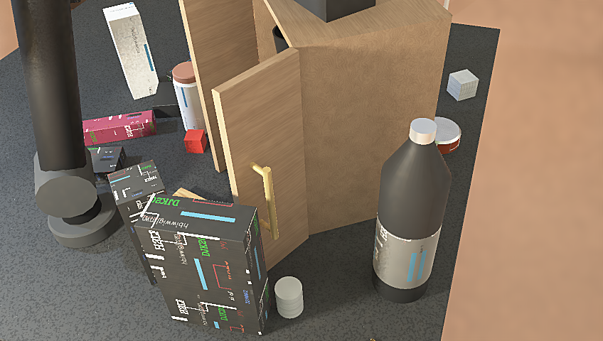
> depth from camera for the cube at (195,141)
Answer in a sentence.
The depth of the cube at (195,141) is 1.02 metres.
> depth from camera for the bottle at (409,215)
Answer in a sentence.
The depth of the bottle at (409,215) is 0.64 metres.
> depth from camera for the point at (361,242)
Answer in a sentence.
The depth of the point at (361,242) is 0.86 metres.
